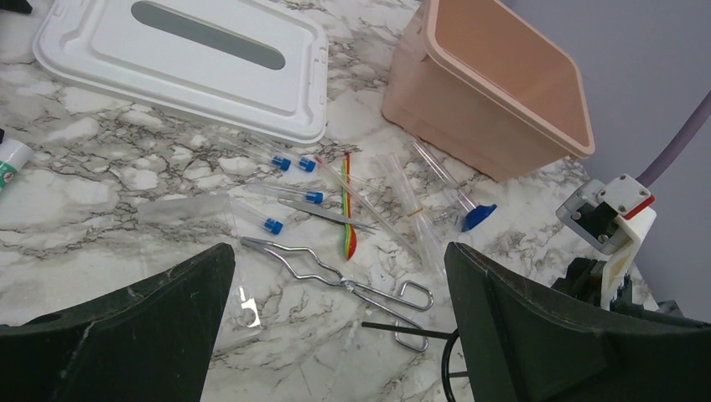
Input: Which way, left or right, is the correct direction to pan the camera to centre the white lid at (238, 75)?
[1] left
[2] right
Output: [1]
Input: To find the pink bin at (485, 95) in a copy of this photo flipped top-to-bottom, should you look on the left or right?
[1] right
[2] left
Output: [1]
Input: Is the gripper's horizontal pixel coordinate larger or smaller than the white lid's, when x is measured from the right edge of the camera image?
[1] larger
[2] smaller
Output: [2]
